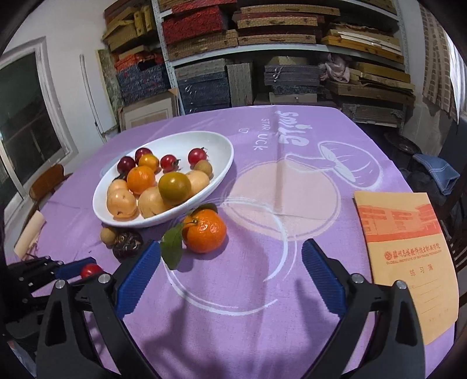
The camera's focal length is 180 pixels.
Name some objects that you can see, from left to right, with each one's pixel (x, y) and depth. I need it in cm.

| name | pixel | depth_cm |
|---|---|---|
| red cherry tomato | [90, 269] | 13.5 |
| beige round fruit | [108, 235] | 19.2 |
| beige round fruit | [116, 184] | 23.6 |
| beige round fruit | [121, 203] | 20.5 |
| red cherry tomato | [126, 163] | 29.9 |
| dark brown wrinkled fruit | [127, 243] | 17.6 |
| small orange fruit | [139, 178] | 24.3 |
| small orange fruit | [150, 160] | 29.2 |
| beige round fruit | [151, 203] | 19.3 |
| wooden picture frame | [164, 105] | 120.9 |
| red cherry tomato | [169, 163] | 29.0 |
| beige round fruit | [174, 187] | 18.2 |
| red cherry tomato | [196, 155] | 28.2 |
| beige round fruit | [199, 180] | 22.1 |
| beige round fruit | [203, 166] | 25.1 |
| small orange fruit | [204, 231] | 16.1 |
| white oval plate | [219, 149] | 30.3 |

